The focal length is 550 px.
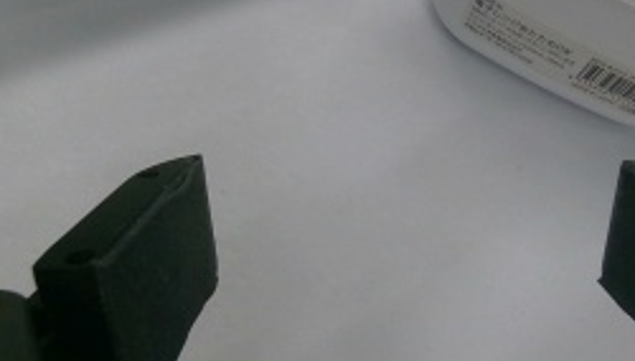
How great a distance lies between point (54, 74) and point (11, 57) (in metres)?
0.015

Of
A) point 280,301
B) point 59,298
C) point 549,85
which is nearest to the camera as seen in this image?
point 59,298

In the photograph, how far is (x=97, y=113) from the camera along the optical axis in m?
0.182

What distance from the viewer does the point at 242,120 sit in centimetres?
18.4

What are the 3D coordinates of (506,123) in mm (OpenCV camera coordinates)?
(67, -20, 190)

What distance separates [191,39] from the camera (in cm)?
19.5

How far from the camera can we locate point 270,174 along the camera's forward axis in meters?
0.177

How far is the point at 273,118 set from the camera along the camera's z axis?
185mm

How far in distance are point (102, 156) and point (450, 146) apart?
0.364 ft

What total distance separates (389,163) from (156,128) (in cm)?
7.5

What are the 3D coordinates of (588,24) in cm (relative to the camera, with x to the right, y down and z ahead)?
(7.9, -4.6, 15.6)

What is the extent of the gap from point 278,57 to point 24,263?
100 mm

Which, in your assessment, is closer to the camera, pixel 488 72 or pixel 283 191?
pixel 283 191

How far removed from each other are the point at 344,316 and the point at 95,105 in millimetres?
103

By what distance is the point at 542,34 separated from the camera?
168 millimetres

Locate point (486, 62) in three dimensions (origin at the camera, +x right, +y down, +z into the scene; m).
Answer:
(0.063, -0.044, 0.200)

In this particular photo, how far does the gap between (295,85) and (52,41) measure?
80mm

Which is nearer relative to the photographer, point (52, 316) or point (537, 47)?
point (52, 316)

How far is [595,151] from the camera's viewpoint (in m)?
0.188

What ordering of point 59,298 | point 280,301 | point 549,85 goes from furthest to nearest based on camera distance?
point 549,85
point 280,301
point 59,298

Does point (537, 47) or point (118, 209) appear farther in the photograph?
point (537, 47)

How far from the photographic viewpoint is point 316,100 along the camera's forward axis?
189 mm

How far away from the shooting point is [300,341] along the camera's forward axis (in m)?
0.156
